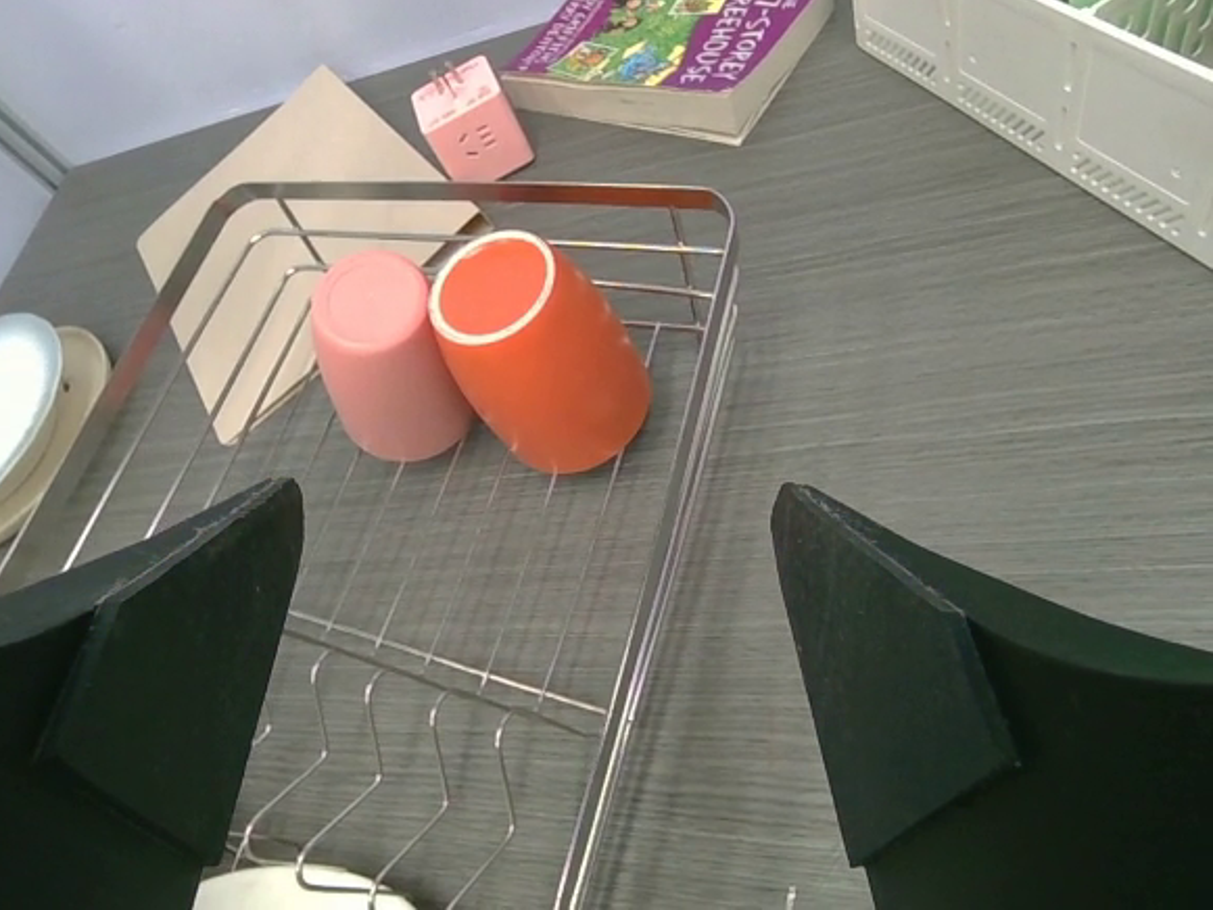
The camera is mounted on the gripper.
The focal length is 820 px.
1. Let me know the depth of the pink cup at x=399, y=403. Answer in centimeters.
39.2 cm.
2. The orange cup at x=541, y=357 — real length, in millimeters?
121 mm.
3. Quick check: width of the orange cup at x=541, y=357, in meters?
0.073 m.
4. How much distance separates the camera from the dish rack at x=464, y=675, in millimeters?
395 mm.
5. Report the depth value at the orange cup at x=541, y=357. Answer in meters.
0.335 m.
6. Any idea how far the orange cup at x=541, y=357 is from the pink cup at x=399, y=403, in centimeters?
9.1 cm.
